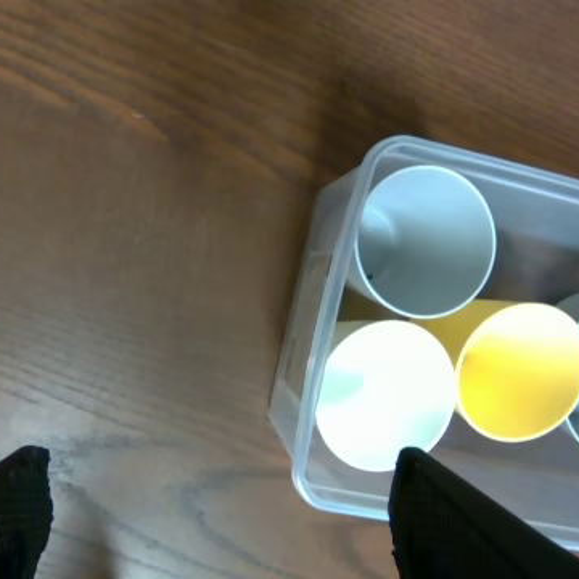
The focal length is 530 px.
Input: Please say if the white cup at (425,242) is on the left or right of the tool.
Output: Right
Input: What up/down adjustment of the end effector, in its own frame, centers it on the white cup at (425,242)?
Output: Down 4.1 cm
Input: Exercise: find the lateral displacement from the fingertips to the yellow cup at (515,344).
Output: Right 16.5 cm
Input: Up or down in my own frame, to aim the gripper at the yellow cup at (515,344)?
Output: Down
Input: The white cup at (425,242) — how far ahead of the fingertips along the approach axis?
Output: 22.8 cm
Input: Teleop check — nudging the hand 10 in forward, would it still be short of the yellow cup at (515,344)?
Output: No
